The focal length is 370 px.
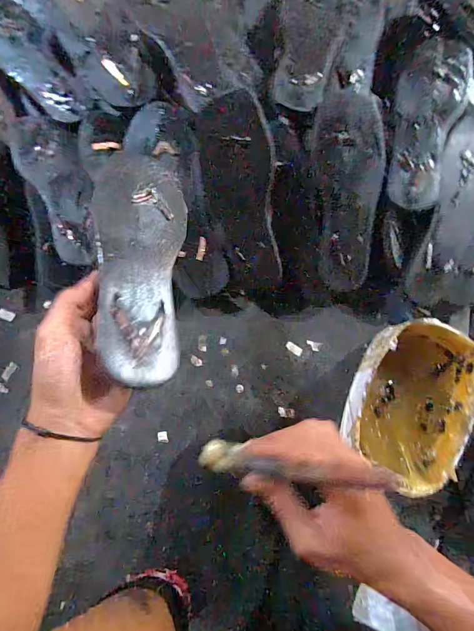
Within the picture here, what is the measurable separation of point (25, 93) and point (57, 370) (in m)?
0.464

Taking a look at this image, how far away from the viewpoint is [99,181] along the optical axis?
47.3 centimetres

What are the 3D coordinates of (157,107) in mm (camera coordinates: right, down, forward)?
(-104, -272, 480)

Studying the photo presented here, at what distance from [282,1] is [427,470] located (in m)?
0.647

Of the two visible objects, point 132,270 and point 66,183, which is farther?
point 66,183

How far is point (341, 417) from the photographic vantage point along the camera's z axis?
0.497 m

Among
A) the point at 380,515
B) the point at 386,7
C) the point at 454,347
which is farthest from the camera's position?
the point at 386,7

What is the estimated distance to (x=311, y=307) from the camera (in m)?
0.524

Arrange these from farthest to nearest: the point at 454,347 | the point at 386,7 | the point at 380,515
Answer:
the point at 386,7 → the point at 454,347 → the point at 380,515

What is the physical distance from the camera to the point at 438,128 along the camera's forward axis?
471mm

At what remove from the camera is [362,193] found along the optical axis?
472 mm

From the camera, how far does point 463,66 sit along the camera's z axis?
0.478 m

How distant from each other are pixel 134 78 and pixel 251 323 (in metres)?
0.359

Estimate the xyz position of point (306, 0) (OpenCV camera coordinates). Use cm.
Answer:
(9.8, -44.7, 51.9)

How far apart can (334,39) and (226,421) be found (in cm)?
54.7

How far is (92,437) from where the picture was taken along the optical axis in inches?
11.04

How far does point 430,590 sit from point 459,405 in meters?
0.252

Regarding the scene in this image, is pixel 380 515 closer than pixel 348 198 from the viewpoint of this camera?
Yes

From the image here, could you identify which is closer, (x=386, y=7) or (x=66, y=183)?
(x=66, y=183)

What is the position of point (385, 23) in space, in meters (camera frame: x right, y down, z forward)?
(0.214, -0.420, 0.527)

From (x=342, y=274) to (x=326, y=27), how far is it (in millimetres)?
344

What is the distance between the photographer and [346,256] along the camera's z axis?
504 millimetres

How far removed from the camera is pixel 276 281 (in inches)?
20.54
